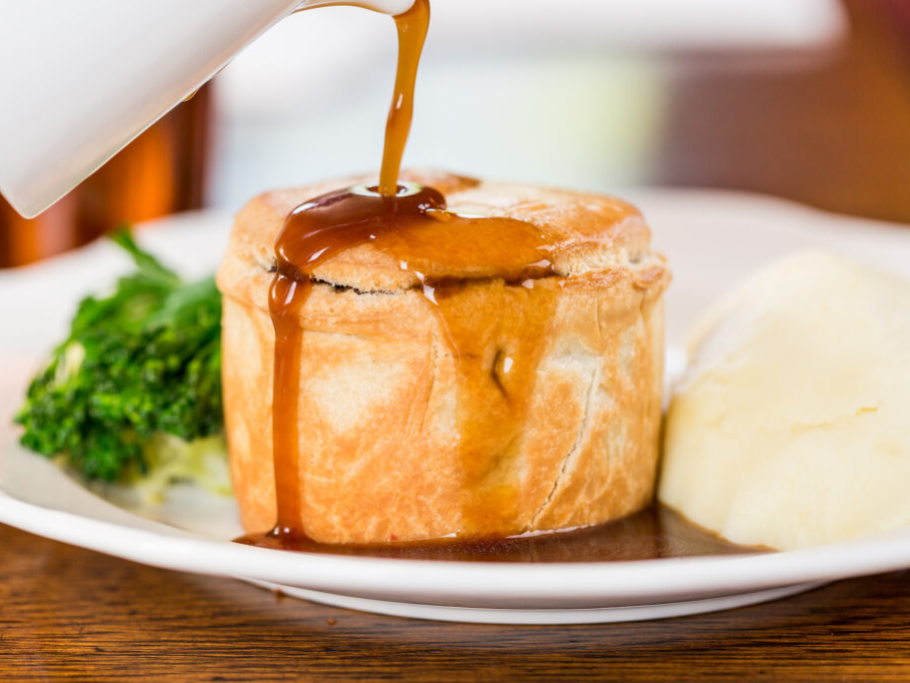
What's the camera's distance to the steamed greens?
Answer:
0.368 meters
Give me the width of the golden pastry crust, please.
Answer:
0.092 meters
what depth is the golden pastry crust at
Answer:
0.305 meters
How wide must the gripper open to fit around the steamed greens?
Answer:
0.057 meters
